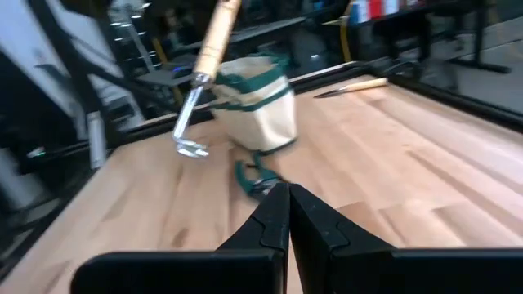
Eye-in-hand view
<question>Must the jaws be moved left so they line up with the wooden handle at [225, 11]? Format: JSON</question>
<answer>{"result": true}</answer>
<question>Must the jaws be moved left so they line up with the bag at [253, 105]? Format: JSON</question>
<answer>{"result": true}</answer>
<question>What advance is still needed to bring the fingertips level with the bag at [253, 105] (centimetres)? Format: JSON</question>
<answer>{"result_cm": 31.8}</answer>
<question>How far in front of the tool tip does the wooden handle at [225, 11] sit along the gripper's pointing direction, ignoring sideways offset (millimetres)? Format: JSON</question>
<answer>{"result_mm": 157}</answer>
